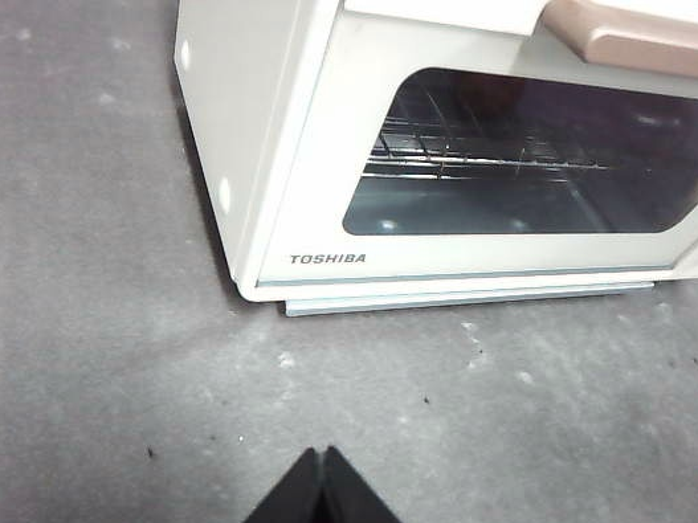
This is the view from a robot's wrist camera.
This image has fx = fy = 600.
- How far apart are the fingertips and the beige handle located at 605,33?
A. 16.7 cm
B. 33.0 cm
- A
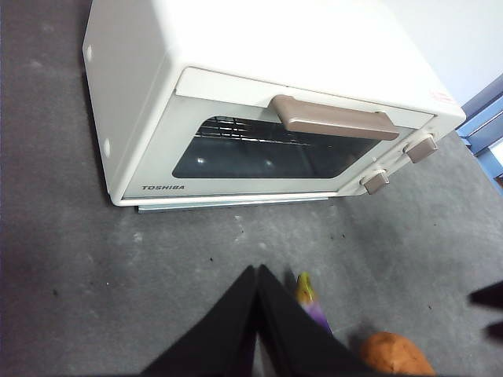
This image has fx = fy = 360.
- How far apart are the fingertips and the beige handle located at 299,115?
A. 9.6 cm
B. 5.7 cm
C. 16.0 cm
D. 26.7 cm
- C
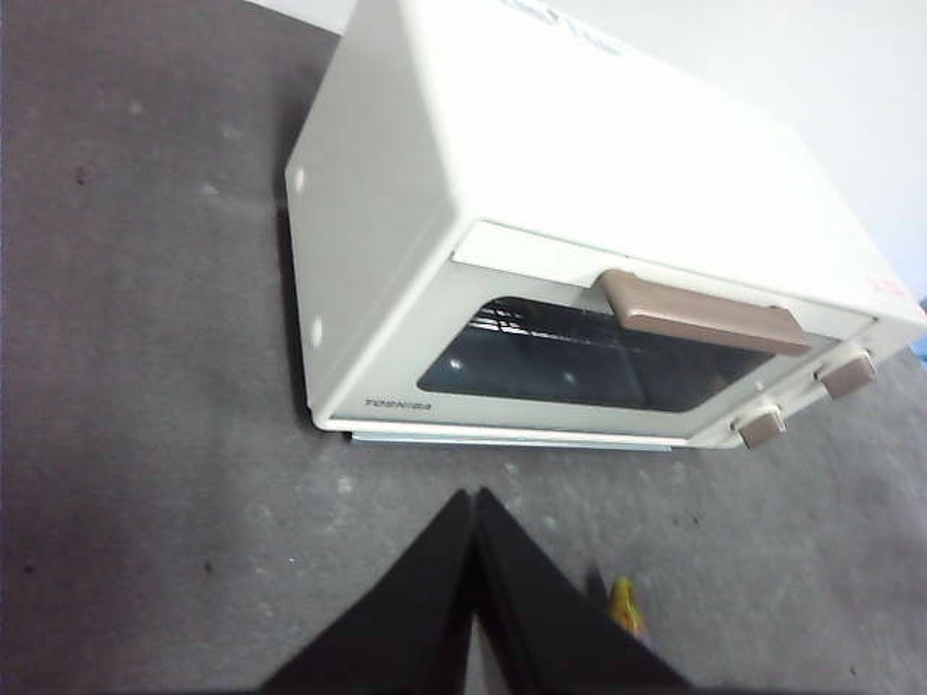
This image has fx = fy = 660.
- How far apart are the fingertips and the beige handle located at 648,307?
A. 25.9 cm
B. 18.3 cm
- B
